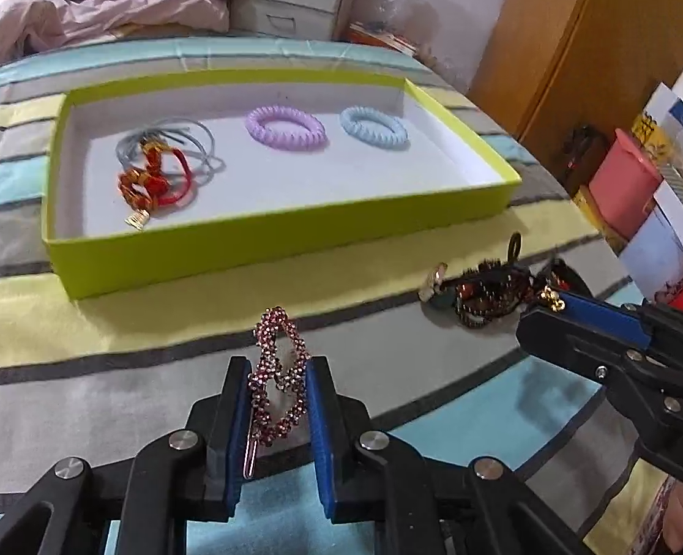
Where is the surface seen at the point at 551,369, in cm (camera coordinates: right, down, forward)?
(11.8, 5.0, 18.1)

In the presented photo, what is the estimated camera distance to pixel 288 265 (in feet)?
0.571

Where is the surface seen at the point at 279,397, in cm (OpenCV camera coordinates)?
(-2.1, 4.3, 12.8)

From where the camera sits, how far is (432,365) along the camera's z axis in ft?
0.536

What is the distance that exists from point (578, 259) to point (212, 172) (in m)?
0.280

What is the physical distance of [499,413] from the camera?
0.156 m

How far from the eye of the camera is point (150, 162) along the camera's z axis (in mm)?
170

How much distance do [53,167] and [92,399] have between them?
110 mm

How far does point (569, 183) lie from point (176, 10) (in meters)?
1.209

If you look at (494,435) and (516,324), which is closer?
(494,435)

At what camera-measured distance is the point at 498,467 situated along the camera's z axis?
71 millimetres

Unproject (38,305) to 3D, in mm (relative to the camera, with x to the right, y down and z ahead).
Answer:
(-124, 13, 118)

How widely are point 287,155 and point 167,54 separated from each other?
21.3cm

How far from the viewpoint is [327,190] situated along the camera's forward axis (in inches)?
8.47

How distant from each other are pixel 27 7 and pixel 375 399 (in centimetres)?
82.2

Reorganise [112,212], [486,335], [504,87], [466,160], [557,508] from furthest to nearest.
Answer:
[504,87] > [466,160] > [486,335] > [112,212] > [557,508]

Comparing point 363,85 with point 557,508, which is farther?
point 363,85

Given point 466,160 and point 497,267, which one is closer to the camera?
point 497,267

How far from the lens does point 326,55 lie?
382mm

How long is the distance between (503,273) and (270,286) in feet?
0.387

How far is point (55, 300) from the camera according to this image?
12.3cm

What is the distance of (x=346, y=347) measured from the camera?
0.514 feet

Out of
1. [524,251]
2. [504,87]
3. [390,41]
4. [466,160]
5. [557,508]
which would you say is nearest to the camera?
[557,508]
